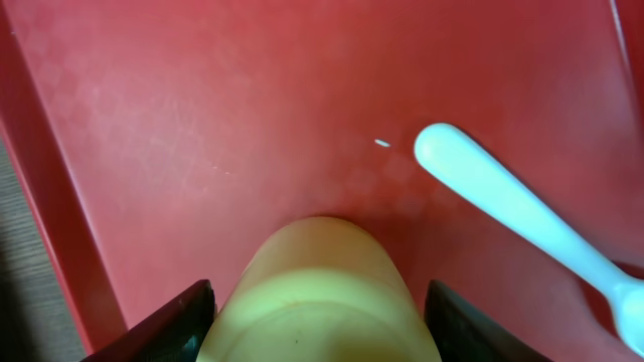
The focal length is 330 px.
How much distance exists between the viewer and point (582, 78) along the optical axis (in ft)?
0.45

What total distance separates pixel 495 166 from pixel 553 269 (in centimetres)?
5.7

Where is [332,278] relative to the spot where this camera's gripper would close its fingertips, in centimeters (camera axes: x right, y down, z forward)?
(0.3, -1.0, -1.6)

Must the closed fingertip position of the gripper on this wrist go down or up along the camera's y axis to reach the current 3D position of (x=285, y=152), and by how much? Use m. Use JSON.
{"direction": "up", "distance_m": 0.048}

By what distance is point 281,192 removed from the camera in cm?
16.4

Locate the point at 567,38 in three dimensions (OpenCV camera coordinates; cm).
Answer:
(10.4, -6.1, 13.7)

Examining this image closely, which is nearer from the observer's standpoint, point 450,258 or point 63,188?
point 450,258

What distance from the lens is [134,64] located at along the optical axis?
6.61 inches

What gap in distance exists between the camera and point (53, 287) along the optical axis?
0.638 feet

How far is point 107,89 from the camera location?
0.17 metres

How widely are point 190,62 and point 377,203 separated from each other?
11.7 centimetres

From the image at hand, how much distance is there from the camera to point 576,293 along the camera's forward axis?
5.83 inches

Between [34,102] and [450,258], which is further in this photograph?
[34,102]

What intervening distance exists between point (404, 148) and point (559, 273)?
0.300 feet

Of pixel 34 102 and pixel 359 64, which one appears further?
pixel 34 102

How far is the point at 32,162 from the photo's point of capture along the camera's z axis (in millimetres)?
174

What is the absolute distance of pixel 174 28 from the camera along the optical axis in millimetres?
163

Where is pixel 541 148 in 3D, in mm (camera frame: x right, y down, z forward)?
(97, -15, 143)

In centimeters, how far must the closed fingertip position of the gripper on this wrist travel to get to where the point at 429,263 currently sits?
8.1

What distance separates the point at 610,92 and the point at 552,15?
41 mm

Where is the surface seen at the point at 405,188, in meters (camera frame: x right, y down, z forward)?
(0.039, 0.003, 0.154)

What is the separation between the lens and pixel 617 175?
14.0 centimetres

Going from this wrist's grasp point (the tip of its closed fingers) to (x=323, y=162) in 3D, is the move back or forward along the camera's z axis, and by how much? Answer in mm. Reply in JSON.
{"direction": "forward", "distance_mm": 64}

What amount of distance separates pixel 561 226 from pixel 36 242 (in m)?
0.28

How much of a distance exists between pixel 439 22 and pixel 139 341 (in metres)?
0.16
